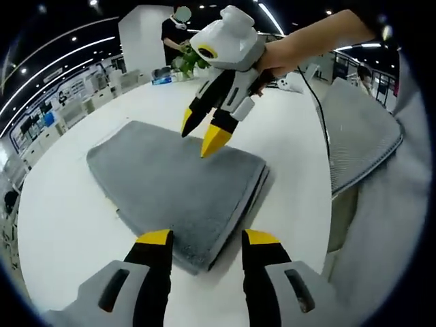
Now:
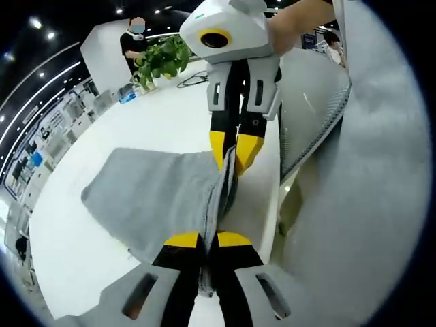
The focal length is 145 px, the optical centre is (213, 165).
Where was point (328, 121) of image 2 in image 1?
[378, 158]
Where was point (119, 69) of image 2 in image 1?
[155, 52]
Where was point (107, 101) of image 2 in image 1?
[134, 81]
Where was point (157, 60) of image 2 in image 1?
hidden
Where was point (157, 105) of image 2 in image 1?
hidden
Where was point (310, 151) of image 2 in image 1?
[360, 178]
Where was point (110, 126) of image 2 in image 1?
[140, 102]
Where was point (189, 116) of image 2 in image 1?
hidden
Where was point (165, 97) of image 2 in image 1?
hidden
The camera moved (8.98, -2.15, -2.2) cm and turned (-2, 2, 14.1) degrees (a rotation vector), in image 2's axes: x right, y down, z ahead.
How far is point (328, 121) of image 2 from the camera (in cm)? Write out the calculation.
Same point in image 1: (378, 158)
Lens distortion: too large to triangulate
Estimated depth ~ 12.8 cm
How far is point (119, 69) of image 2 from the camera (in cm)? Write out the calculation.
Same point in image 1: (155, 52)
Lens distortion: too large to triangulate
Estimated depth ~ 196.5 cm
